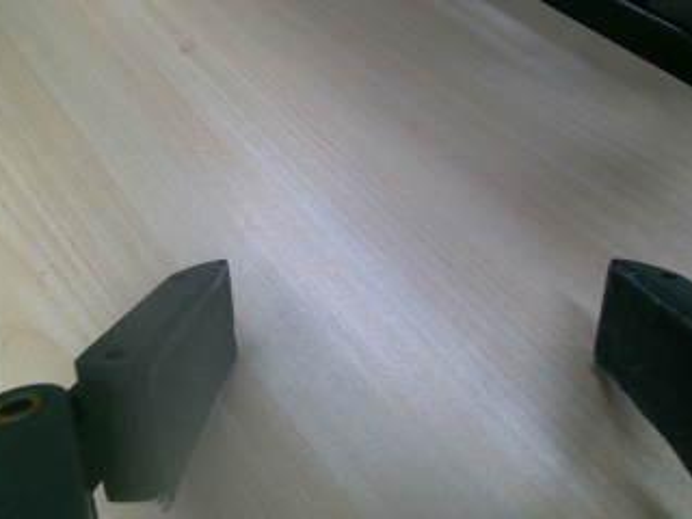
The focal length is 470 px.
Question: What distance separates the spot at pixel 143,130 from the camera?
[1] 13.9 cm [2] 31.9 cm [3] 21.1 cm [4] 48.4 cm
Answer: 1

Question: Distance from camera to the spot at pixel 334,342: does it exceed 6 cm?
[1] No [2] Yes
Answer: 2

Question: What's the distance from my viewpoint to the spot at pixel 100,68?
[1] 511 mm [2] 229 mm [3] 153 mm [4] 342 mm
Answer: 3

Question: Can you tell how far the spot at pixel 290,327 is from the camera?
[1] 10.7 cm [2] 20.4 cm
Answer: 1

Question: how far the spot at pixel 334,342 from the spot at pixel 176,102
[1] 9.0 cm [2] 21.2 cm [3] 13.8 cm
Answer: 1

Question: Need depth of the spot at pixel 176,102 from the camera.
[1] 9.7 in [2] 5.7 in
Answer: 2

